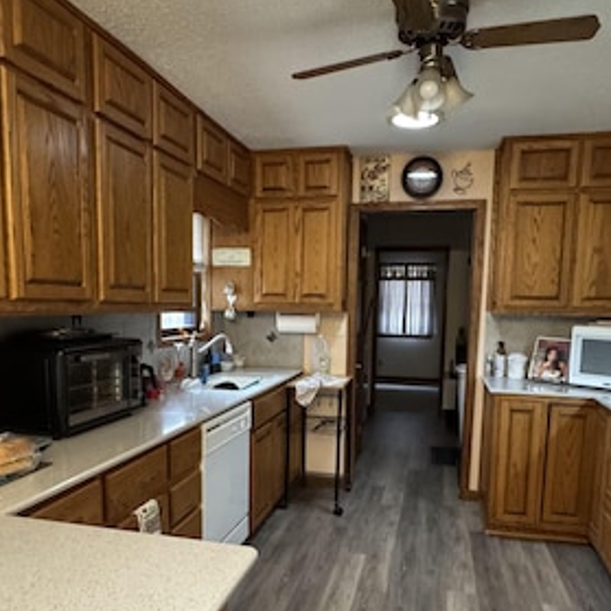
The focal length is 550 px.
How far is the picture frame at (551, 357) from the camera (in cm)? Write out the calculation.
Edge pixels: (549, 336), (549, 383)
Physical size ≈ 30.4 cm
Size in pixels = 383 - 336 = 47 px
Distance from the camera = focal length × physical size / size in pixels = 550 × 30.4 / 47 = 355.7 cm
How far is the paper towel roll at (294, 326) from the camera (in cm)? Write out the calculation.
Edge pixels: (275, 324), (319, 324)
Physical size ≈ 31.8 cm
Size in pixels = 319 - 275 = 44 px
Distance from the camera = focal length × physical size / size in pixels = 550 × 31.8 / 44 = 397.5 cm
